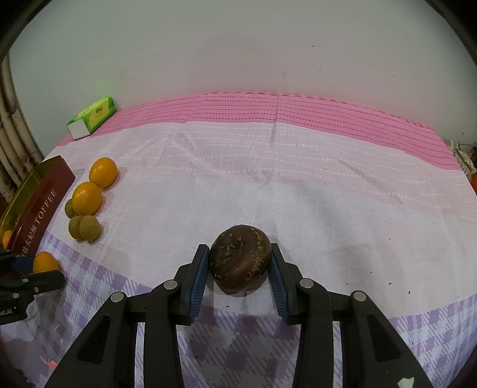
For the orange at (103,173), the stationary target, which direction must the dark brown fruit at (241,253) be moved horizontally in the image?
left
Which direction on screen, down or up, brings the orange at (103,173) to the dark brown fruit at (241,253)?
down
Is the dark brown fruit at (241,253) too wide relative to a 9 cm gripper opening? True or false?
false
